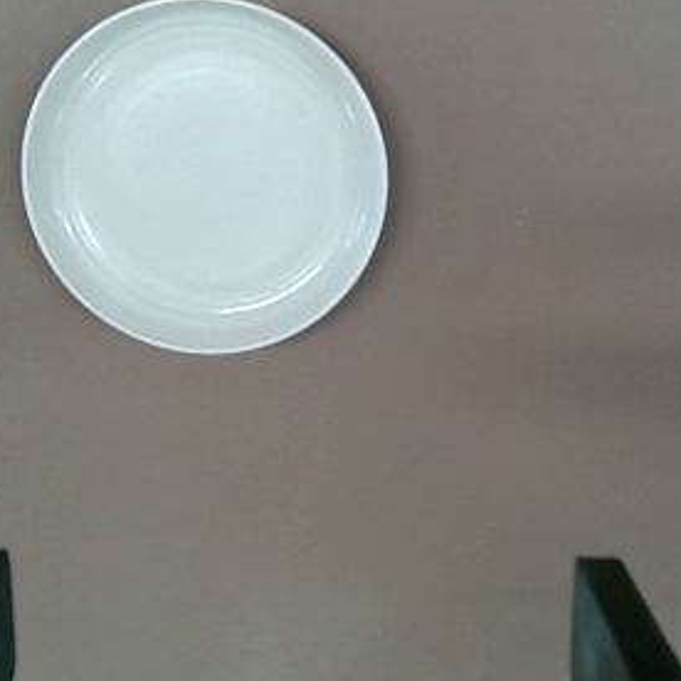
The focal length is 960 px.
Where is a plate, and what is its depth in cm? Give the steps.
Pixel: (206, 178)
Opposite edges: (23, 173), (386, 173)
Size in pixels = 386 − 23 = 363 px
Actual size ≈ 19.9 cm
Depth = focal length × actual size / size in pixels = 960 × 19.9 / 363 = 52.6 cm
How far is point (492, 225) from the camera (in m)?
0.550
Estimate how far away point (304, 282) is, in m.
0.552
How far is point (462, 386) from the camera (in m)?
0.574
